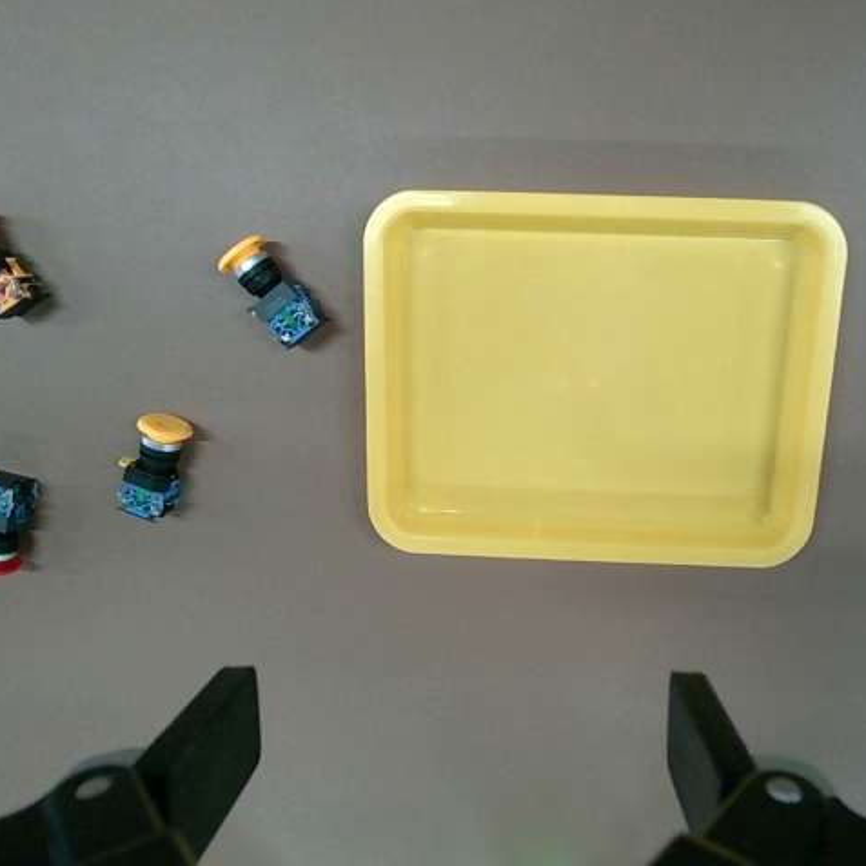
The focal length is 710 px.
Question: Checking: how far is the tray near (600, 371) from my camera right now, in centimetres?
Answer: 52.7 cm

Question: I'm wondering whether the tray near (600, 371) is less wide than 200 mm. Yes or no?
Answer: no

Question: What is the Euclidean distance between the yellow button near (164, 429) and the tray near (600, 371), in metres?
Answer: 0.331 m

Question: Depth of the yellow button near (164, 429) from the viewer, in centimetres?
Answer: 52.7 cm

